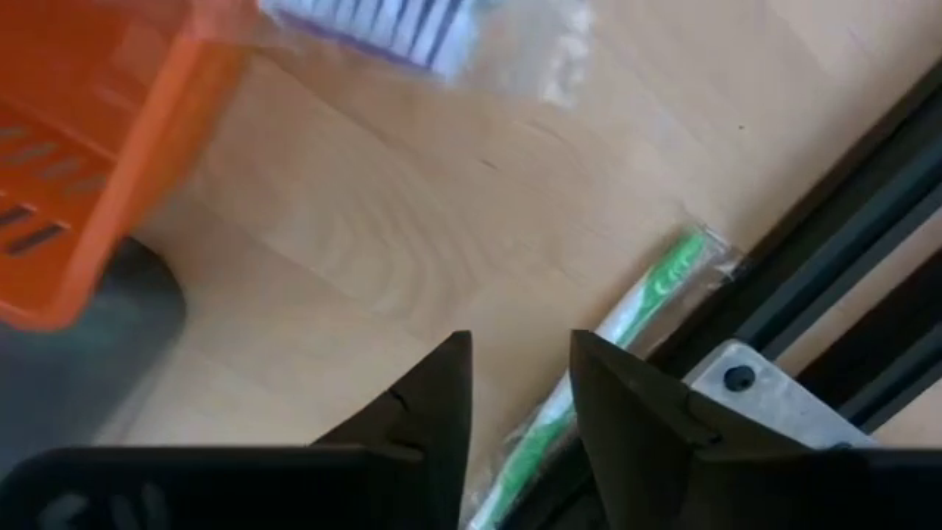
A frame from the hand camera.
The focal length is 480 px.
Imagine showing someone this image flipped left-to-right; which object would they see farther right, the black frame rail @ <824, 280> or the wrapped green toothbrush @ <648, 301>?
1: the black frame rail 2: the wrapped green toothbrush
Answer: 2
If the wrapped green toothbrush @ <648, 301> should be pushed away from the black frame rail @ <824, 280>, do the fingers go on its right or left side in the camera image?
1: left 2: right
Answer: 2
